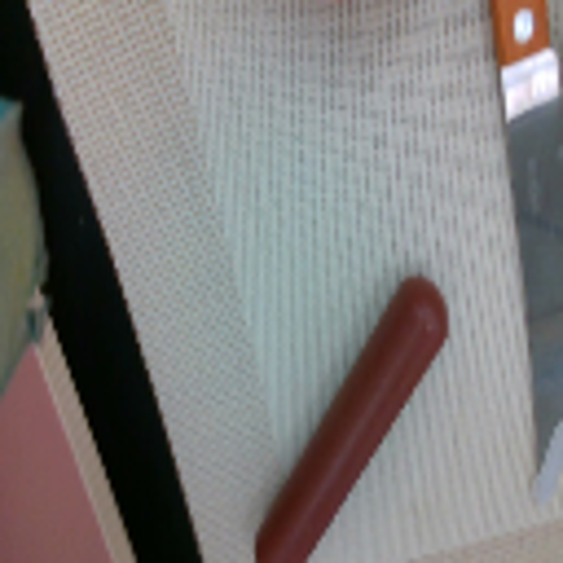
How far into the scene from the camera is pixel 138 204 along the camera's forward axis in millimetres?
202

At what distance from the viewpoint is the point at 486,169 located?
19.5 cm

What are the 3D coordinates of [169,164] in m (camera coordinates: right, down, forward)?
(-0.041, -0.034, 0.198)

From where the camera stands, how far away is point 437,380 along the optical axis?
0.705ft

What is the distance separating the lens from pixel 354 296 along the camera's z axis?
210mm

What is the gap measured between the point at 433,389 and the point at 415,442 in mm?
19

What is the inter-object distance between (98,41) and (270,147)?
0.214 ft

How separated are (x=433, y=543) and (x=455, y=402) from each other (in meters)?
0.051

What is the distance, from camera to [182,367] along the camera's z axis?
0.217 meters

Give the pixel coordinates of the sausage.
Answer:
(358, 424)

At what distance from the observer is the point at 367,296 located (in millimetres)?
210

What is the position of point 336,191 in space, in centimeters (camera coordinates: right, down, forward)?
(2.1, -2.7, 20.0)

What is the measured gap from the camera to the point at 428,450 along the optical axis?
0.223m

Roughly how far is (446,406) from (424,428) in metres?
0.011

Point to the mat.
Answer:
(288, 222)

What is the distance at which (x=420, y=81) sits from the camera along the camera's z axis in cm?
18.9
